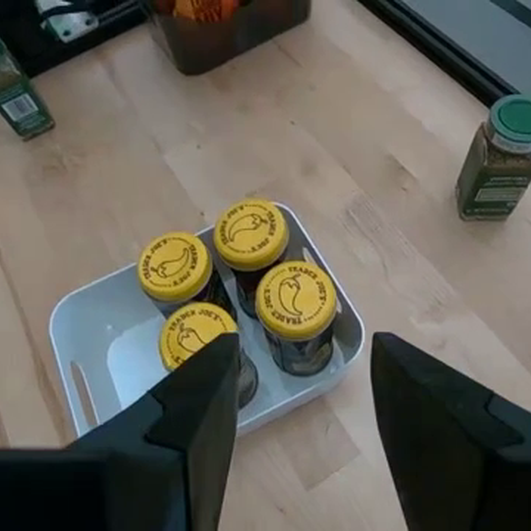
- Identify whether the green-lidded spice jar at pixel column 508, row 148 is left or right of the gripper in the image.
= right
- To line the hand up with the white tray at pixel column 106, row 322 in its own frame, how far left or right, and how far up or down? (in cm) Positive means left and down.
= 13.6, 12.3
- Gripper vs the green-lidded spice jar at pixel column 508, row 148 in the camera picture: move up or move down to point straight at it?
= up
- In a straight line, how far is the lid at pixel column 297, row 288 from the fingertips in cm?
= 18.5
